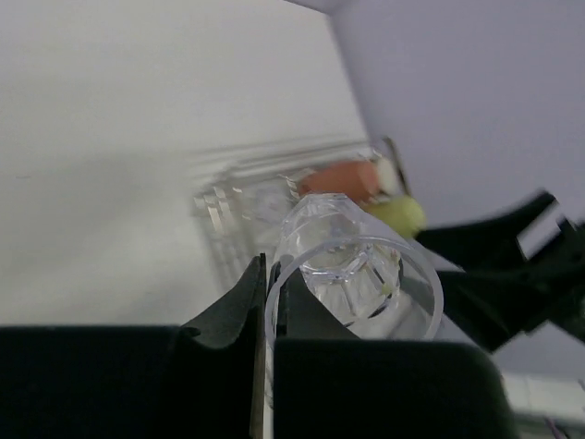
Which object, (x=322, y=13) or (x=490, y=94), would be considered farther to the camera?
(x=322, y=13)

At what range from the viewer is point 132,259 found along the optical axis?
38.0 cm

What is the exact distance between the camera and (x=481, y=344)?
274mm

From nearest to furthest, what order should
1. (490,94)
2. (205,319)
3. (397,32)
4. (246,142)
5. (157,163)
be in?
(205,319), (157,163), (246,142), (490,94), (397,32)

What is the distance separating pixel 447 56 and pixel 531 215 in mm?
528

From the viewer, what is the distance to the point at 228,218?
0.48 m

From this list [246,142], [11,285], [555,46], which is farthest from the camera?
[555,46]

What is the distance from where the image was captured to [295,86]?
661 mm

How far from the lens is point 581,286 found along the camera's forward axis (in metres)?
0.23

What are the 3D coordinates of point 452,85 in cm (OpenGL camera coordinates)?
(32.4, 27.2, -73.1)

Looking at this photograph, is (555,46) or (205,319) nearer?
(205,319)

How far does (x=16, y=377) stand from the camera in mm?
31

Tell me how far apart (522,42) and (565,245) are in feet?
1.79

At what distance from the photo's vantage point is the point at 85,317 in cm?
33.6

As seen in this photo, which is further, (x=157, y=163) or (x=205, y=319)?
(x=157, y=163)

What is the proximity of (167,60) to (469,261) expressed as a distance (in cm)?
43.0

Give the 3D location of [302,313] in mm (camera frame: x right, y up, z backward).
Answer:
(2, -23, -87)

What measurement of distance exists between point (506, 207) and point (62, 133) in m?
0.76

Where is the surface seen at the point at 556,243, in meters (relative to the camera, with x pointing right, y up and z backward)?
(0.221, -0.020, -0.300)

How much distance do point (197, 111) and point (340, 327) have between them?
0.46 meters

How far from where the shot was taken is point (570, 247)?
25.9 cm

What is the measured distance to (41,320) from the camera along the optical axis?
12.22 inches

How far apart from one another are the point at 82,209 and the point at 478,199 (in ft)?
2.36
